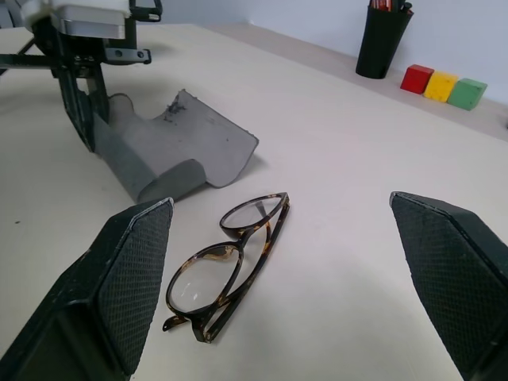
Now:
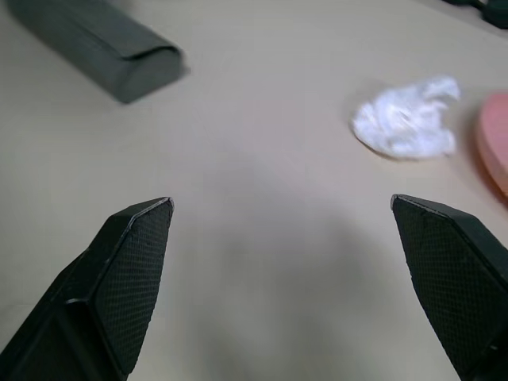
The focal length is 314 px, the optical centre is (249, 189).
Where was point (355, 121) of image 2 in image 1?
hidden
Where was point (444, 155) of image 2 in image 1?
out of view
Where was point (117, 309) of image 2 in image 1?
on the gripper
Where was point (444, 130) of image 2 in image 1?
out of view
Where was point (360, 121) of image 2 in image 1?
hidden
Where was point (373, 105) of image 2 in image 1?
hidden
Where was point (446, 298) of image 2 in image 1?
on the gripper
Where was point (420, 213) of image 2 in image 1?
on the gripper
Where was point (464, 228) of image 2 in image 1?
on the gripper
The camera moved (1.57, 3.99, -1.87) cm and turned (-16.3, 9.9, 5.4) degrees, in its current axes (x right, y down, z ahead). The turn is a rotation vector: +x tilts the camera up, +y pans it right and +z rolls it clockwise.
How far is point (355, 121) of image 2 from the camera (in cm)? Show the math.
In image 1: hidden, so can't triangulate
Depth by eye ≈ 24.1 cm
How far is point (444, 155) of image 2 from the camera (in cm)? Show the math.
In image 1: out of view, so can't triangulate
Depth by eye ≈ 24.4 cm
